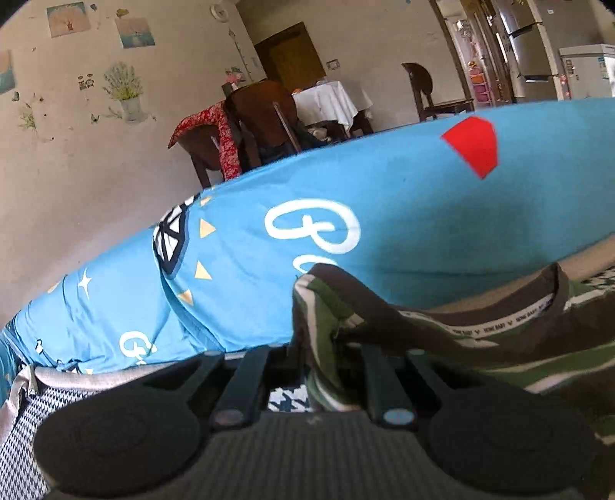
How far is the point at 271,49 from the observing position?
10.447 feet

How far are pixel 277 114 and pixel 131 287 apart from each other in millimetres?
1102

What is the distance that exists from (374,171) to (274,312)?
166 millimetres

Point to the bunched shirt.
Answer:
(441,335)

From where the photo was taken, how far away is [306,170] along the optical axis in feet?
0.836

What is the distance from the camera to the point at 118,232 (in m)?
1.193

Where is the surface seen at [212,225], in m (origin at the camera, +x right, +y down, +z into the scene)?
(-0.103, -0.041, 0.276)

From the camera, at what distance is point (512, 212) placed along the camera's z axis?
0.223 meters

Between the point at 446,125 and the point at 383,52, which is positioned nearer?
the point at 446,125

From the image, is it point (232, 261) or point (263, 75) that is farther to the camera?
point (263, 75)

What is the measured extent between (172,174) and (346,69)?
2.909 metres

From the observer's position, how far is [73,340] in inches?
14.35

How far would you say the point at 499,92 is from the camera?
2.831 m

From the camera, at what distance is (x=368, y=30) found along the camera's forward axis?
8.890ft

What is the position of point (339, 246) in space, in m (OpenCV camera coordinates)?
(0.023, -0.017, 0.258)

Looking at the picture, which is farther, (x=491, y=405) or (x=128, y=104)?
(x=128, y=104)

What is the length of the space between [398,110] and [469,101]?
37.52 inches

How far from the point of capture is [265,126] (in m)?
1.211
